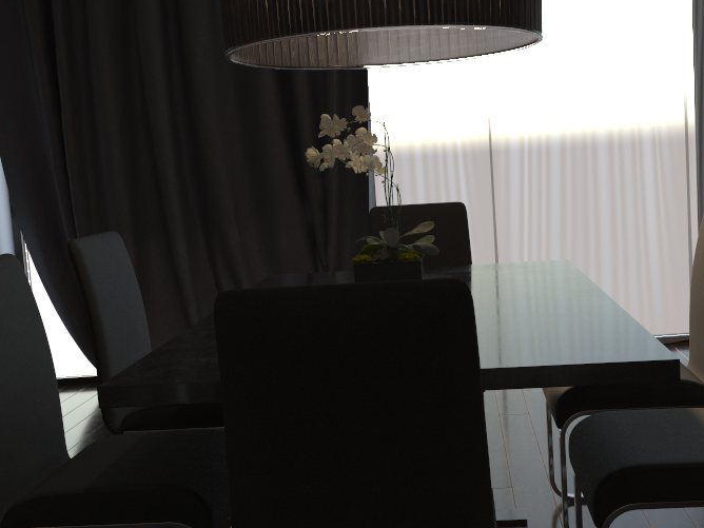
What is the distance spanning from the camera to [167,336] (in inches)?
192

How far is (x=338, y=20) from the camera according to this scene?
1.97 m

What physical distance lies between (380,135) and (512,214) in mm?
848

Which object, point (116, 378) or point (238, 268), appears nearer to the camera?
point (116, 378)

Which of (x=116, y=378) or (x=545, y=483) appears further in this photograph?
(x=545, y=483)

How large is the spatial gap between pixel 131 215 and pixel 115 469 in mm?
2891

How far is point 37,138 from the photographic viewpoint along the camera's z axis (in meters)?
5.01

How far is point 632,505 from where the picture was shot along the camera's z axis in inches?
73.5

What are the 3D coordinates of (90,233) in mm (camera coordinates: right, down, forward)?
(-1344, -158, 4878)

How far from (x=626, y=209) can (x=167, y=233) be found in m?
2.51

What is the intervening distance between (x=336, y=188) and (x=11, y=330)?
2.85 m

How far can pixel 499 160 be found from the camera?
5.05 m

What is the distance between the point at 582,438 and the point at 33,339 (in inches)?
52.3

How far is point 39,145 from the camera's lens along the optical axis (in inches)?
197

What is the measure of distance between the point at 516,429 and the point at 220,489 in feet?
6.56

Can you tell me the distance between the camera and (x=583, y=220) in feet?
16.6

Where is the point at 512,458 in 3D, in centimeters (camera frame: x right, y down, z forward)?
(60, 73, 344)

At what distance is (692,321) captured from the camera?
2815 millimetres

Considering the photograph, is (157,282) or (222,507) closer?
(222,507)

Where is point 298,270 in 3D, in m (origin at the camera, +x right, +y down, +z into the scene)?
(-0.28, 0.03, 5.00)

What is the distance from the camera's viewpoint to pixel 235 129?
493cm

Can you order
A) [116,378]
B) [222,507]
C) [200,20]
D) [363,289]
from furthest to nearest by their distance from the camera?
1. [200,20]
2. [222,507]
3. [116,378]
4. [363,289]

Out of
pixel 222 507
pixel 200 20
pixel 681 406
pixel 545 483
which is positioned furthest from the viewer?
pixel 200 20
